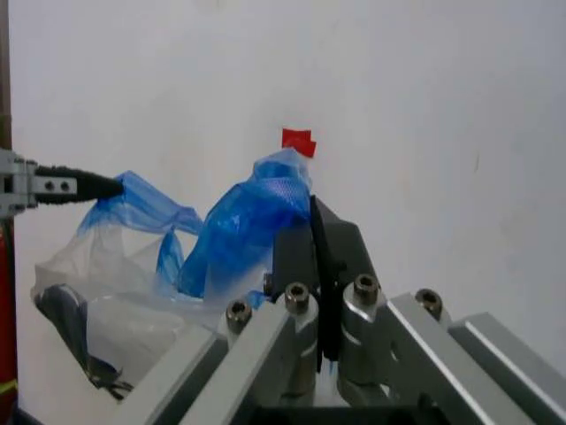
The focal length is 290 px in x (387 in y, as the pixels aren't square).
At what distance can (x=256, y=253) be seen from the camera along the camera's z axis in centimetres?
13.1

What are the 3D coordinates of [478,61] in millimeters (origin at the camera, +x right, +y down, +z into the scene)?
(275, -159, 391)

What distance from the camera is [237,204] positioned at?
126mm

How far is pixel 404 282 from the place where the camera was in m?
0.44

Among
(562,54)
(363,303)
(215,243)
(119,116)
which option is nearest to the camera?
(363,303)

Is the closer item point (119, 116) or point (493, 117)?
point (493, 117)

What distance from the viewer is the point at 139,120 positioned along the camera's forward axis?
59.9cm

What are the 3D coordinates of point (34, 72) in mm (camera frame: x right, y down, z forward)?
(-609, -264, 701)

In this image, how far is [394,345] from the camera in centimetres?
7.3

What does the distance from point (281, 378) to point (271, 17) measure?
50.4cm

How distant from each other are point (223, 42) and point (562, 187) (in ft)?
1.77

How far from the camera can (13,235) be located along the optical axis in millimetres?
773

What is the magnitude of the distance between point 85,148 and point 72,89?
10.8cm

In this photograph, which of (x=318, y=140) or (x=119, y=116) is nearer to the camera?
(x=318, y=140)

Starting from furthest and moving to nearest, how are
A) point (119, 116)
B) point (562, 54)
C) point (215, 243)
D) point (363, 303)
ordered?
point (119, 116) → point (562, 54) → point (215, 243) → point (363, 303)

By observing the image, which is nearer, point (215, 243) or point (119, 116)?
point (215, 243)

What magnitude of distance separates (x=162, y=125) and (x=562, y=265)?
67.4cm

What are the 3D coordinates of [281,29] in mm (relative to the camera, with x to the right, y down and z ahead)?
(3, -235, 484)

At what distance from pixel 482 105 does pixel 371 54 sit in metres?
0.16

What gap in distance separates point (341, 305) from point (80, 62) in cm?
78.8

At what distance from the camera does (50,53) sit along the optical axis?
679 mm

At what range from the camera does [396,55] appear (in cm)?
42.6

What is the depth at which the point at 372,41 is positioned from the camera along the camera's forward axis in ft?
1.43
